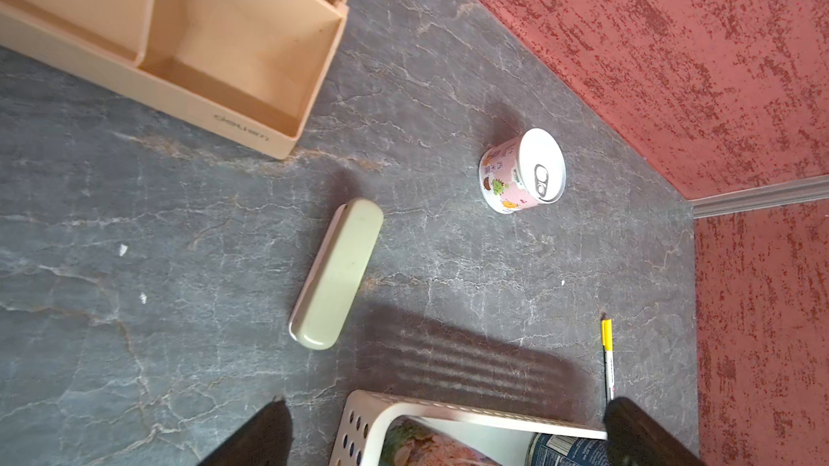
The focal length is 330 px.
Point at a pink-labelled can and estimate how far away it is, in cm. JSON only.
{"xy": [520, 173], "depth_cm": 32.5}
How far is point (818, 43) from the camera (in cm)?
40.7
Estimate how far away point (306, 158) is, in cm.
26.3
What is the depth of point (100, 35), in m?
0.17
